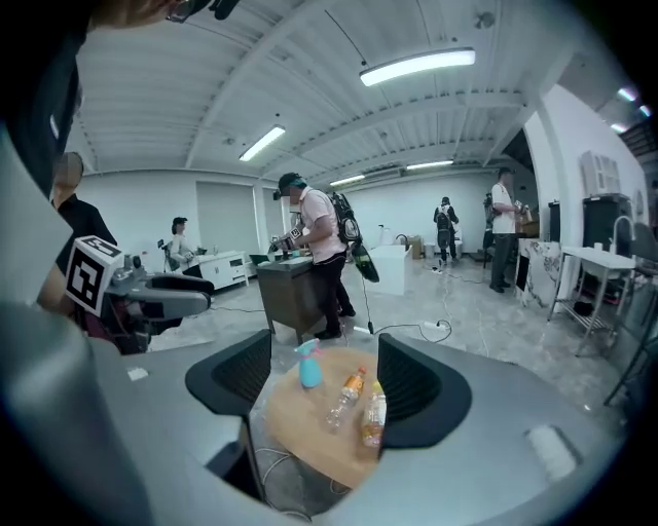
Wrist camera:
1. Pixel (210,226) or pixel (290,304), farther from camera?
Pixel (210,226).
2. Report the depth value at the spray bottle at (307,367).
1.6 ft.
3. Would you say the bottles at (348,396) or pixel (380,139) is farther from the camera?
Pixel (380,139).
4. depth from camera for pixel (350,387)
1.4 ft.
